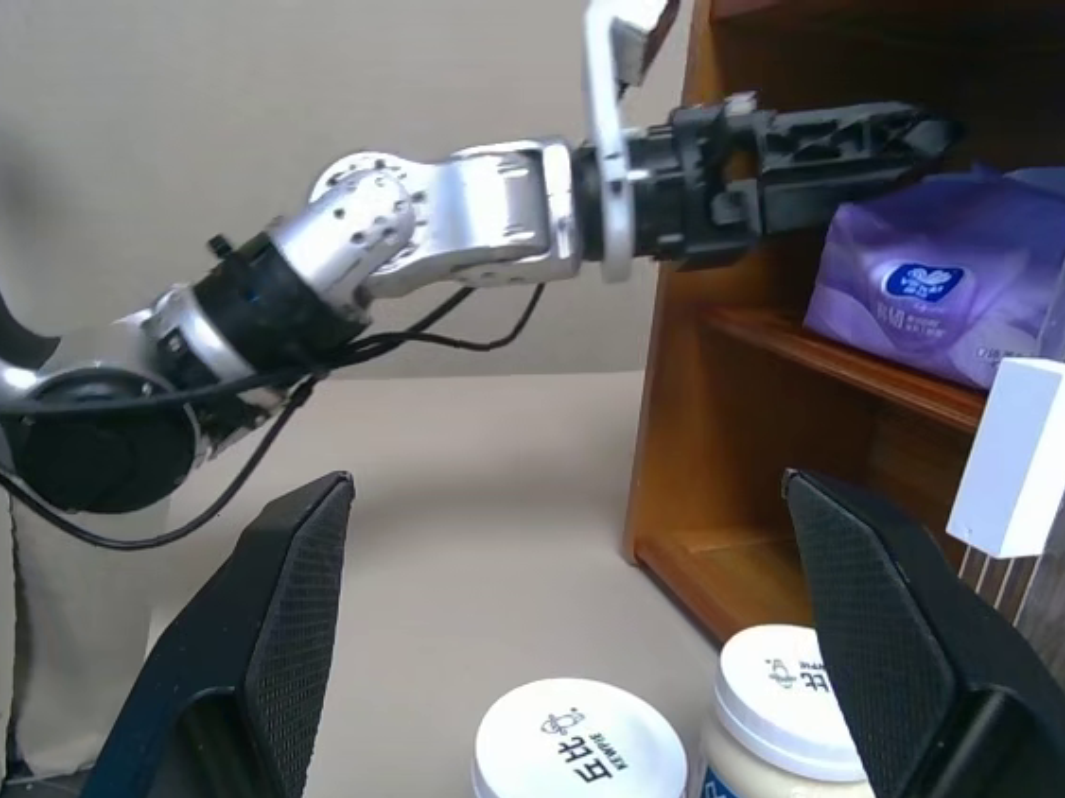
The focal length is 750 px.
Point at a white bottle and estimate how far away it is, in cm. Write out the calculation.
Location: (568, 745)
Opposite edges: (475, 752), (683, 752)
Size in pixels = 683 - 475 = 208 px
Actual size ≈ 5.1 cm
Distance = focal length * actual size / size in pixels = 750 * 5.1 / 208 = 18.4 cm
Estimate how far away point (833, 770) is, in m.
0.19
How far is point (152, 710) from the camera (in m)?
0.07
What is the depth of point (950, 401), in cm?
25.6
